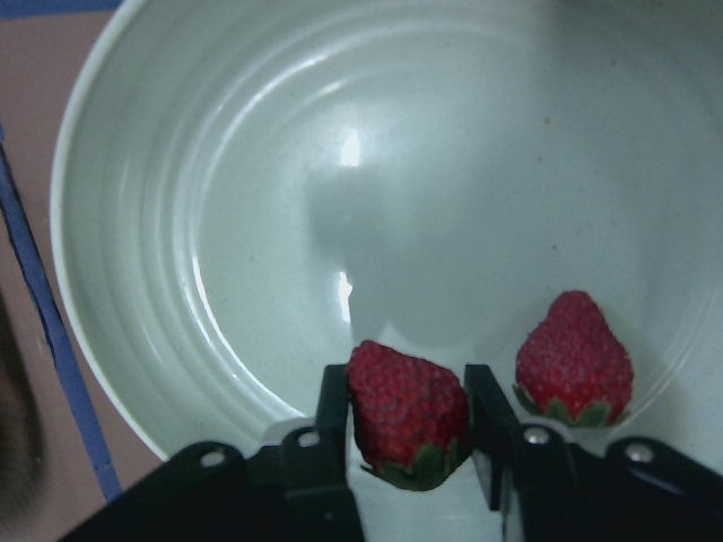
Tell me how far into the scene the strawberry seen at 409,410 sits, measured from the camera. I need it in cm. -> 13.1
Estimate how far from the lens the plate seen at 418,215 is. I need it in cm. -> 14.6
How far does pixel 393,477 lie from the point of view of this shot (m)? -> 0.129
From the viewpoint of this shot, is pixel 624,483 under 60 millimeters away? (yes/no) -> No
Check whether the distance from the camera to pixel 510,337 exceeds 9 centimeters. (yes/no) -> Yes
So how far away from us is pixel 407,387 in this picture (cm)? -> 13.5
